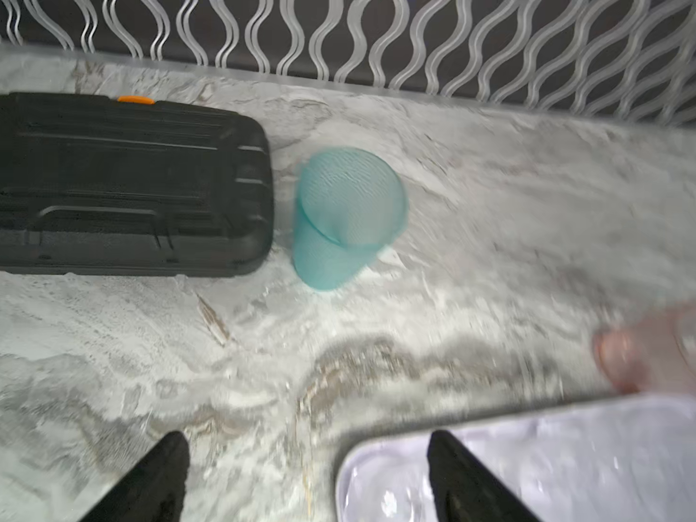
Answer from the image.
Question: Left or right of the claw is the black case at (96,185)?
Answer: It's left for the black case at (96,185).

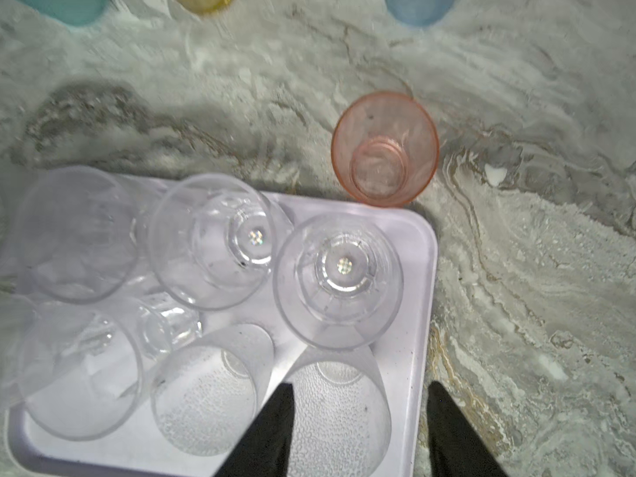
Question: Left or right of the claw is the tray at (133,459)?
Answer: It's left for the tray.

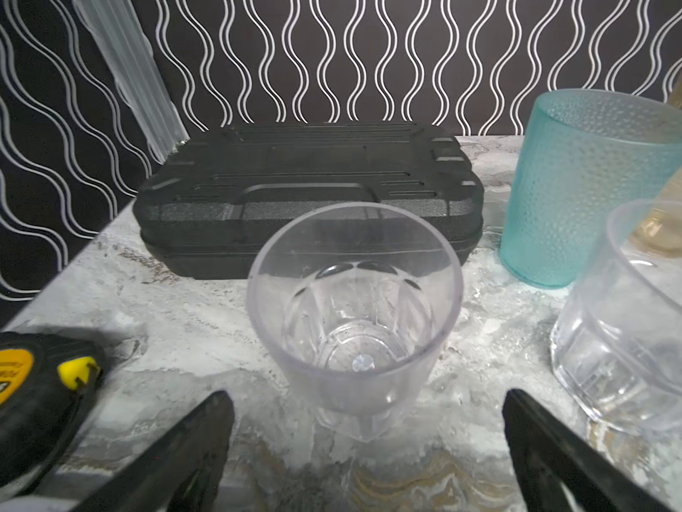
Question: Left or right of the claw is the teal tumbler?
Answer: It's right for the teal tumbler.

